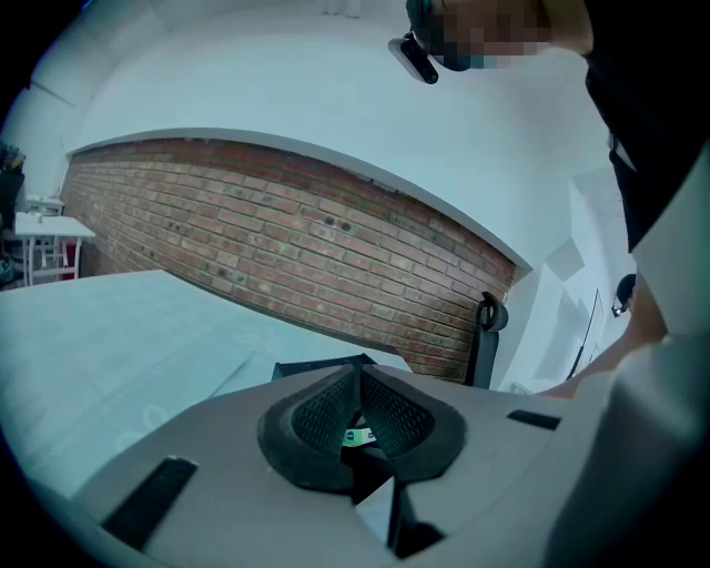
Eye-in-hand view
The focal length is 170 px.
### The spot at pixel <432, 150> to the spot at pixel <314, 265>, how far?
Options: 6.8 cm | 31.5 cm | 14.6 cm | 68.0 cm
68.0 cm

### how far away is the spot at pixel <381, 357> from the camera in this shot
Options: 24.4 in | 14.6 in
24.4 in

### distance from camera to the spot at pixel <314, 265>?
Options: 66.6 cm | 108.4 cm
66.6 cm

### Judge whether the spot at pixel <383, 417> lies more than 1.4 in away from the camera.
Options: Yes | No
Yes

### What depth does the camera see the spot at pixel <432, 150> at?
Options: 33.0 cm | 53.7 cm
53.7 cm

